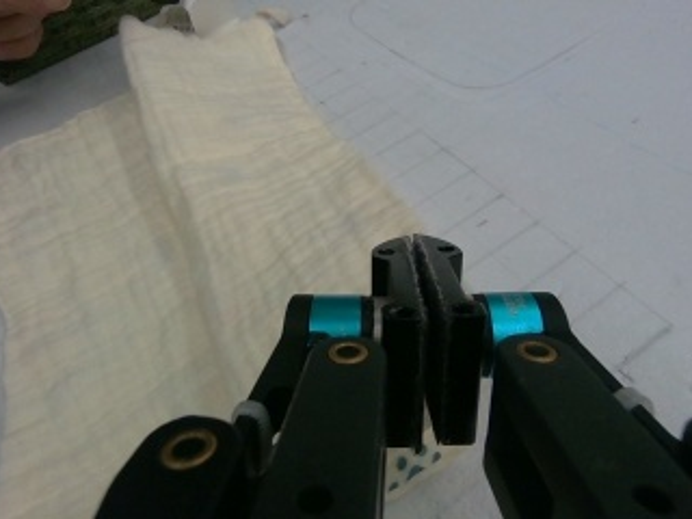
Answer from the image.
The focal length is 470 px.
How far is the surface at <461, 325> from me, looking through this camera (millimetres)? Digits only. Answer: 78
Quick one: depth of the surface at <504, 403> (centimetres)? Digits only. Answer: 6.9
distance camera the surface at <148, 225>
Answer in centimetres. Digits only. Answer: 23.4
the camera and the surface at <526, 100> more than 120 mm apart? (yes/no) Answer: yes
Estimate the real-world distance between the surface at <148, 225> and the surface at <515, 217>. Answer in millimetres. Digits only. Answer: 172
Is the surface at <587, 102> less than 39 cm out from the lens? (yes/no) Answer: yes
